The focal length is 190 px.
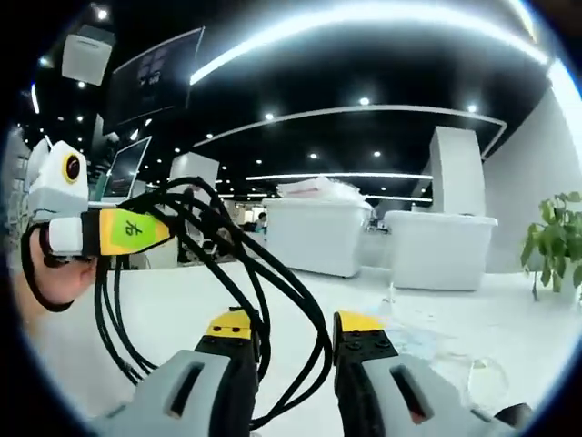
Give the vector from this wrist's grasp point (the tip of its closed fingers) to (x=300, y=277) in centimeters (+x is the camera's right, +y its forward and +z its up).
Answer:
(-1.4, 52.0, -14.6)

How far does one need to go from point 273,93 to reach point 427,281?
3114 millimetres

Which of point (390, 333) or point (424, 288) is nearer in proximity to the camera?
point (390, 333)

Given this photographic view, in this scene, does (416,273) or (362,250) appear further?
(362,250)

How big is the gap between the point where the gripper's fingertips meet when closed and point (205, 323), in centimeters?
24.1

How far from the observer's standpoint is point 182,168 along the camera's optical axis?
4212mm

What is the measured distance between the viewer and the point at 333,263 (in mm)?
677

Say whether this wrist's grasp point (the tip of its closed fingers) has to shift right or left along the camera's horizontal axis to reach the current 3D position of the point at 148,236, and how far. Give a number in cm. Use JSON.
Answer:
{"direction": "left", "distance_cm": 9.6}

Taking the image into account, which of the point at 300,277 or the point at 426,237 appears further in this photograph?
the point at 300,277

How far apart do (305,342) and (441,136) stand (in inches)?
125.46

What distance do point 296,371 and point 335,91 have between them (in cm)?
308.4

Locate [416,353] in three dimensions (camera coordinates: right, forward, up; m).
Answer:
(0.156, 0.177, -0.182)

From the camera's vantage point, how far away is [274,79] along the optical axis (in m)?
2.238

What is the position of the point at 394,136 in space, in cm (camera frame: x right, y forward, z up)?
(185.9, 327.2, 166.4)

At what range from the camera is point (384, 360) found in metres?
0.050

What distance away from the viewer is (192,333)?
0.214m

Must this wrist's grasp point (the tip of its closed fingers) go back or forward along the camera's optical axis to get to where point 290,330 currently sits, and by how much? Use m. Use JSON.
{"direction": "forward", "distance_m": 0.154}

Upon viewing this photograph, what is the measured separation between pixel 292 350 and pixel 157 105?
824 mm

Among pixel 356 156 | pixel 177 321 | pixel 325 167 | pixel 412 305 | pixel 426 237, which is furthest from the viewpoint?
pixel 325 167

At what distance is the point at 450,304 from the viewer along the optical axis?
34.9 centimetres

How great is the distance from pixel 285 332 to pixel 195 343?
5.71 inches

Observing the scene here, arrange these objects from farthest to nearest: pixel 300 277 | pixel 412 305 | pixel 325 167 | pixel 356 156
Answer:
pixel 325 167, pixel 356 156, pixel 300 277, pixel 412 305

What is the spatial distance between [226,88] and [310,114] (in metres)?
1.447

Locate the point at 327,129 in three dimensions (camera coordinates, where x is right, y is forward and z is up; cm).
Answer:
(52.4, 349.0, 176.9)

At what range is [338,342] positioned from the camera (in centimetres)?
7.2

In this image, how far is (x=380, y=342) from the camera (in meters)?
0.064

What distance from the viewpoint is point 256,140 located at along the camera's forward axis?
4161mm
